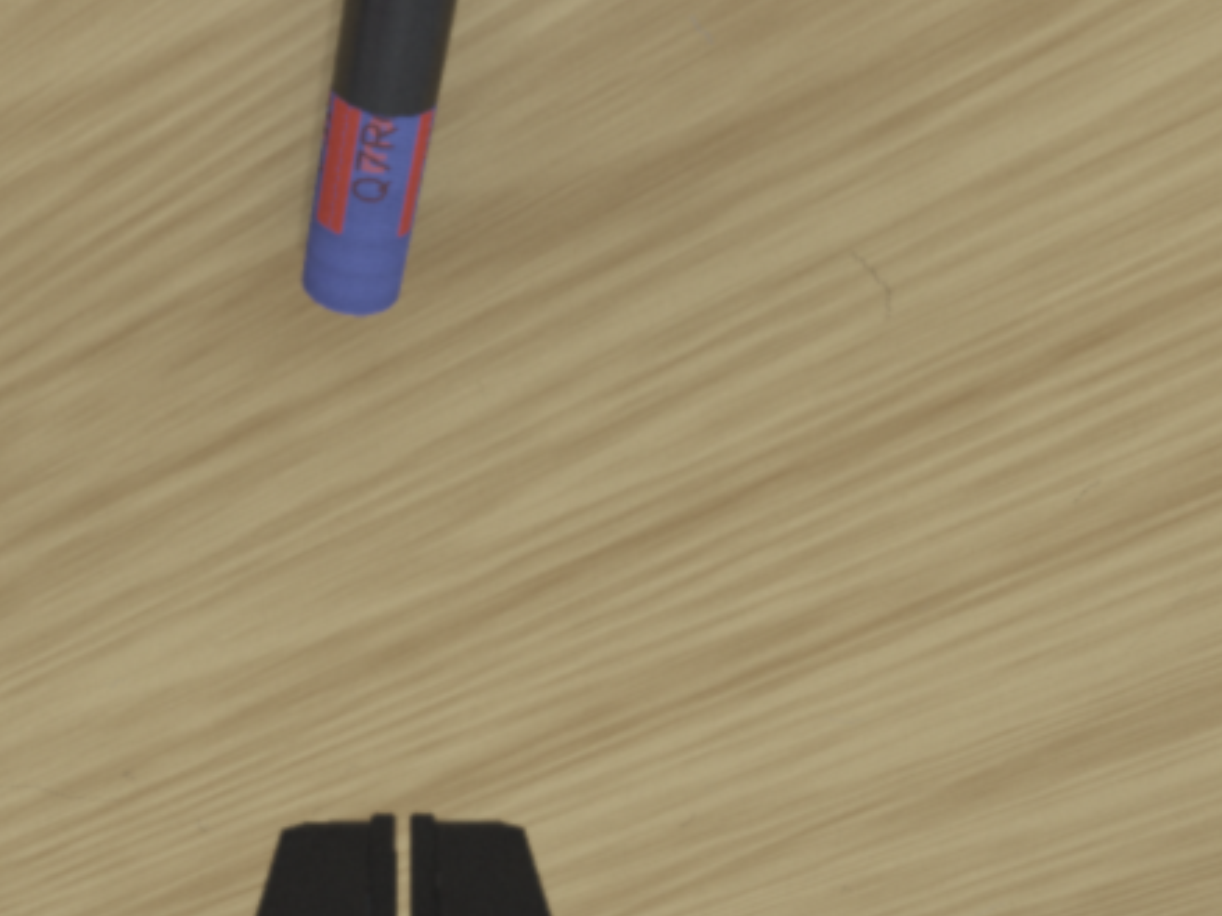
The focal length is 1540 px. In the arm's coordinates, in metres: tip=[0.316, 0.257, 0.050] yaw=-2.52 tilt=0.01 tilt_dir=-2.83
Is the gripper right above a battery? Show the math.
Battery: at (379, 123)
Where the gripper would land: (388, 103)
Error right in the image ≈ -0.002 m
Error up in the image ≈ -0.004 m
Image right, in the arm's axes = (cos(yaw), sin(yaw)) = (cos(-2.52), sin(-2.52)) = (-0.813, -0.582)
Image up, in the arm's axes = (-sin(yaw), cos(yaw)) = (0.582, -0.813)
Move = error right × image right + error up × image up = -0.002 × (-0.813, -0.582) + (-0.004) × (0.582, -0.813) = (-0.001, 0.004) m
Target = tip + move = (0.316, 0.257) + (-0.001, 0.004) = (0.315, 0.261) m
Length of the move = √((-0.001)² + 0.004²) = 0.004 m
Lined up (within 0.02 m)? 0.004 < 0.02, so yes
